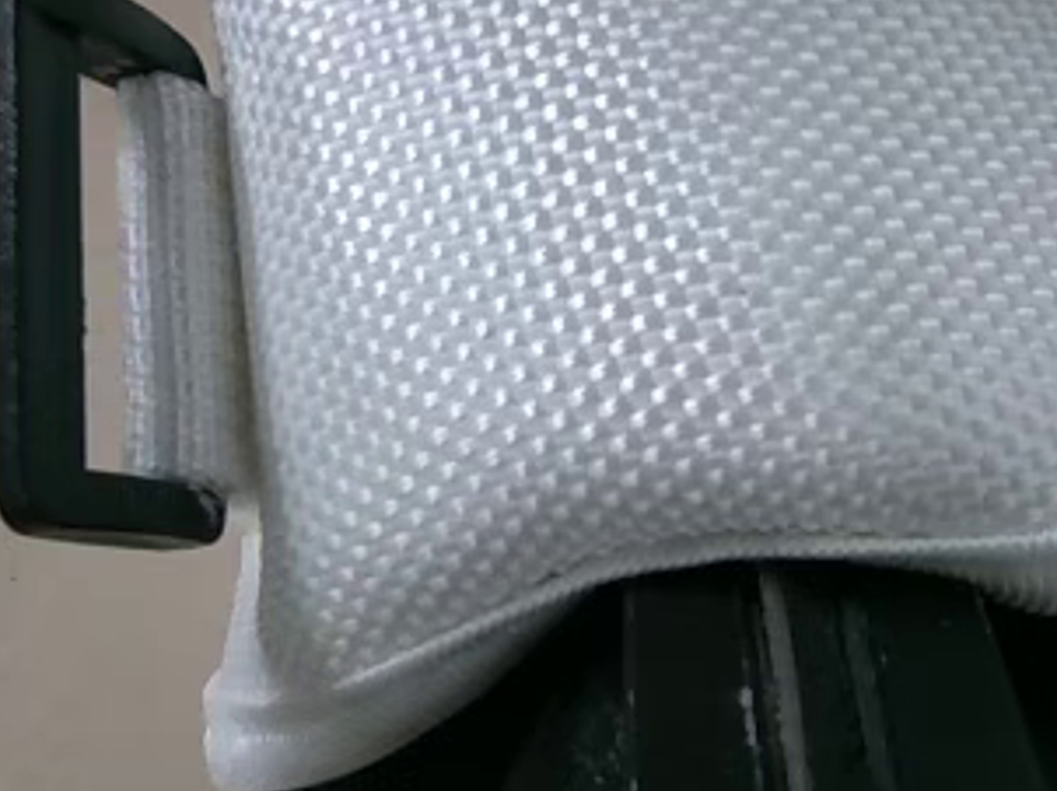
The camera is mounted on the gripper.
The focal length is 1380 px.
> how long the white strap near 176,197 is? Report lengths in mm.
26 mm.
